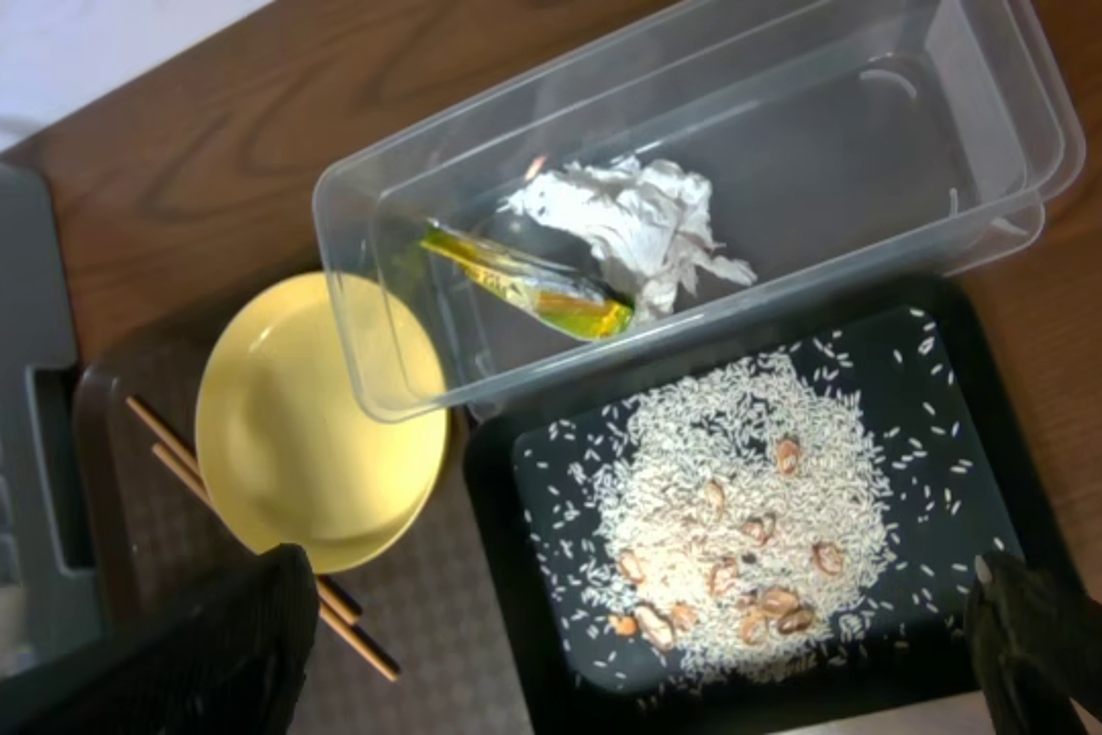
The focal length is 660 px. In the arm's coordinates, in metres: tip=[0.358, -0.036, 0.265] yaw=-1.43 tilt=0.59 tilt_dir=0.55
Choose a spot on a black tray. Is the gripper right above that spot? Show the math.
Black tray: at (876, 323)
Spot straight below the gripper: (766, 481)
Offset right in the picture ~ 0.058 m
Offset up in the picture ~ 0.083 m
Picture right, in the arm's axes = (cos(yaw), sin(yaw)) = (cos(-1.43), sin(-1.43)) = (0.140, -0.990)
Picture up, in the arm's axes = (-sin(yaw), cos(yaw)) = (0.990, 0.140)
Move = offset right * picture right + offset up * picture up = 0.058 * (0.140, -0.990) + 0.083 * (0.990, 0.140) = (0.090, -0.046) m
Target = tip + move = (0.358, -0.036) + (0.090, -0.046) = (0.448, -0.082) m
Length of the move = sqrt(0.090**2 + (-0.046)**2) = 0.101 m
Lined up (within 0.02 m)? 0.101 >= 0.02, so no
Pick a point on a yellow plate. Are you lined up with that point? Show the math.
Yellow plate: at (319, 472)
Spot straight below the gripper: (766, 481)
Offset right in the picture ~ -0.284 m
Offset up in the picture ~ -0.001 m
Picture right, in the arm's axes = (cos(yaw), sin(yaw)) = (cos(-1.43), sin(-1.43)) = (0.140, -0.990)
Picture up, in the arm's axes = (-sin(yaw), cos(yaw)) = (0.990, 0.140)
Move = offset right * picture right + offset up * picture up = -0.284 * (0.140, -0.990) + (-0.001) * (0.990, 0.140) = (-0.041, 0.281) m
Target = tip + move = (0.358, -0.036) + (-0.041, 0.281) = (0.317, 0.245) m
Length of the move = sqrt((-0.041)**2 + 0.281**2) = 0.284 m
Lined up (within 0.02 m)? 0.284 >= 0.02, so no
